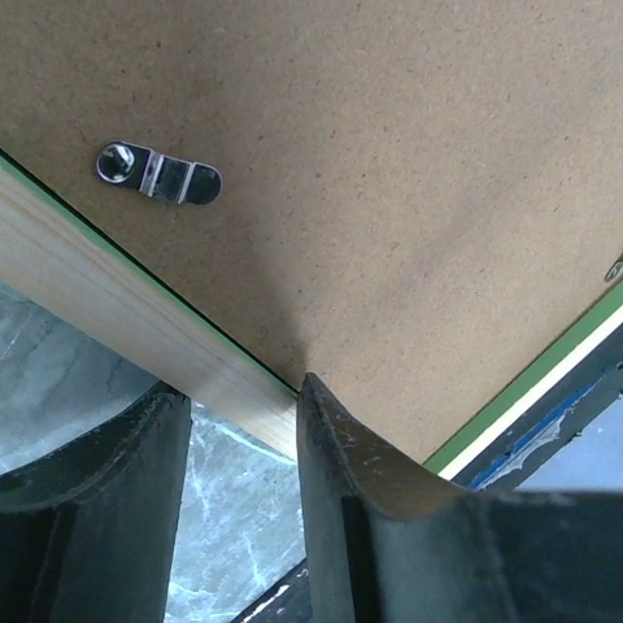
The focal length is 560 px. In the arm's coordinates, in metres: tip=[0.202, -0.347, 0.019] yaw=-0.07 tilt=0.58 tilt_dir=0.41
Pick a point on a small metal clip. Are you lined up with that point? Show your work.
Small metal clip: pixel (177, 181)
Spot straight below the gripper: (240, 377)
Error right in the image ≈ -0.012 m
Error up in the image ≈ 0.058 m
Image right, in the arm's axes = (cos(yaw), sin(yaw)) = (cos(-0.07), sin(-0.07)) = (0.998, -0.070)
Image up, in the arm's axes = (-sin(yaw), cos(yaw)) = (0.070, 0.998)
Move = error right · image right + error up · image up = -0.012 · (0.998, -0.070) + 0.058 · (0.070, 0.998) = (-0.008, 0.059) m
New position = tip + move = (0.202, -0.347) + (-0.008, 0.059) = (0.194, -0.288) m
Length of the move = √((-0.008)² + 0.059²) = 0.060 m
Lined up (within 0.02 m)? 0.060 ≥ 0.02, so no
